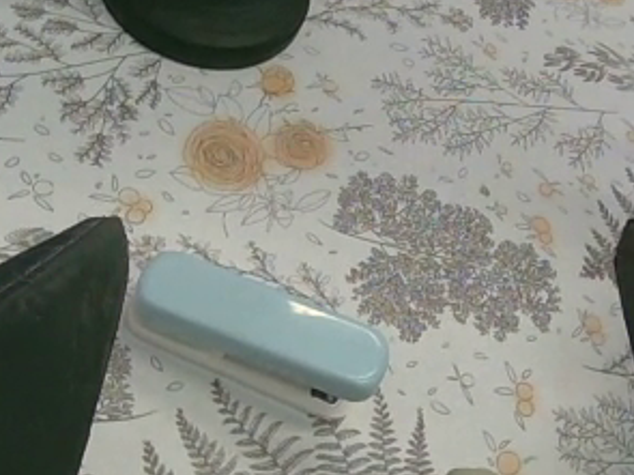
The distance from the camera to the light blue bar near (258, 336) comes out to 33.7 cm.
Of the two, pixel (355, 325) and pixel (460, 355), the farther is pixel (460, 355).
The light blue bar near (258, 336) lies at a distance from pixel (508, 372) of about 14.6 cm.
